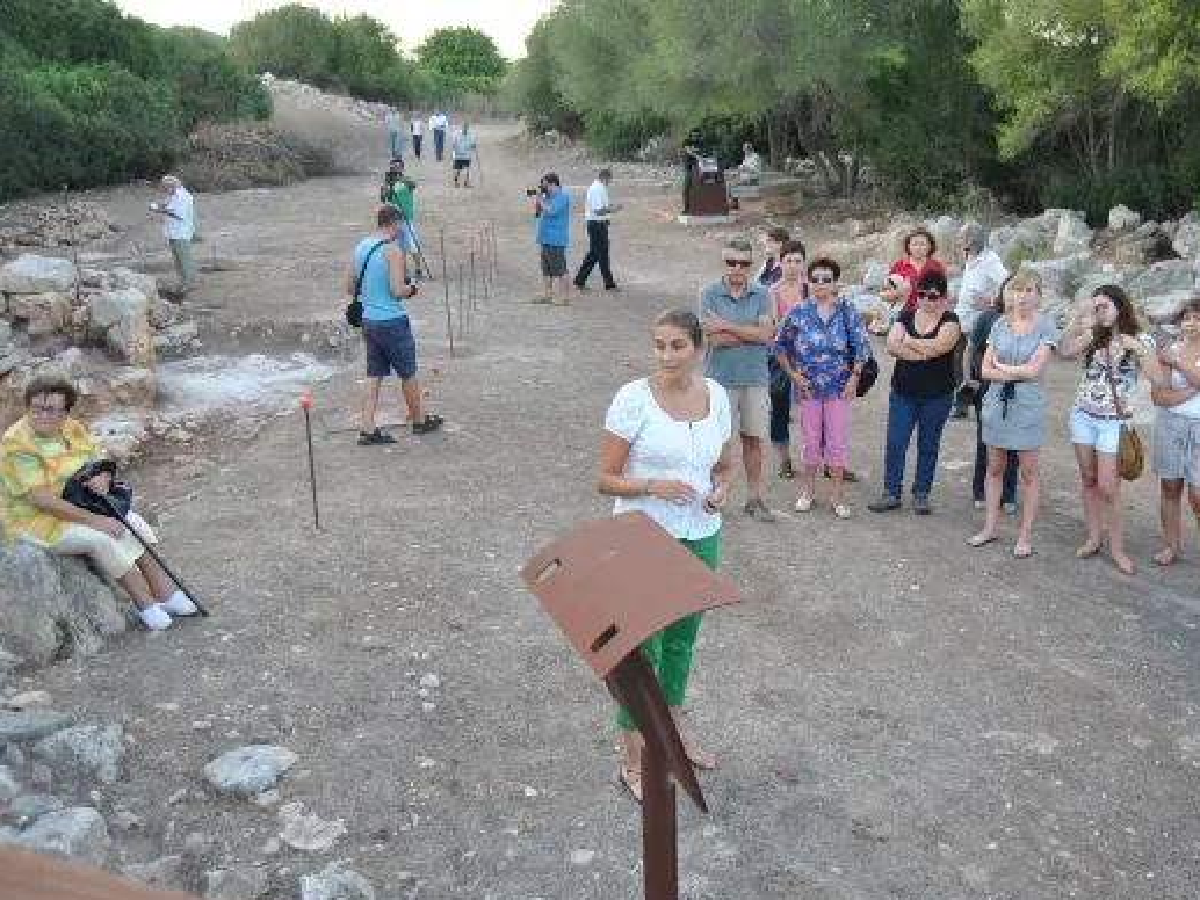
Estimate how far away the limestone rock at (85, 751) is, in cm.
505.5
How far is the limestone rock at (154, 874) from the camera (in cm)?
444.1
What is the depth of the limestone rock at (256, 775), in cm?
512.1
